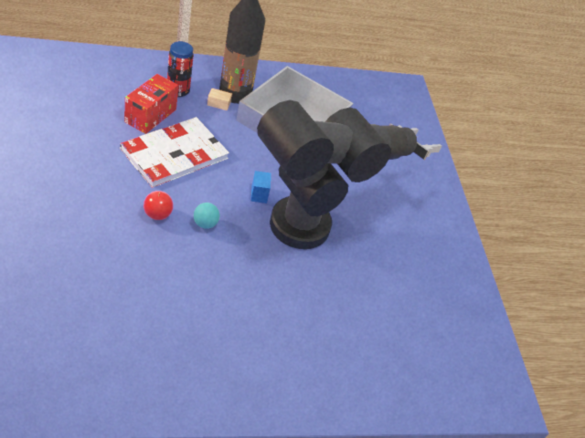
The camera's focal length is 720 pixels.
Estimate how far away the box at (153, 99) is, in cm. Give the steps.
Physical size ≈ 15.1 cm
Edge pixels: (126, 122), (175, 83)
Apparent size = sqrt((175 - 126)^2 + (122 - 83)^2) = 63 px
Depth = focal length * physical size / apparent size = 720 * 15.1 / 63 = 172.6 cm
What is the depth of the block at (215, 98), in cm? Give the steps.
Physical size ≈ 5.6 cm
Edge pixels: (208, 96), (229, 102)
Apparent size = sqrt((229 - 208)^2 + (102 - 96)^2) = 22 px
Depth = focal length * physical size / apparent size = 720 * 5.6 / 22 = 183.3 cm
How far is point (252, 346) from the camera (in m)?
1.405
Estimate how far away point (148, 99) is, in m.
1.710
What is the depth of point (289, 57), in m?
3.644
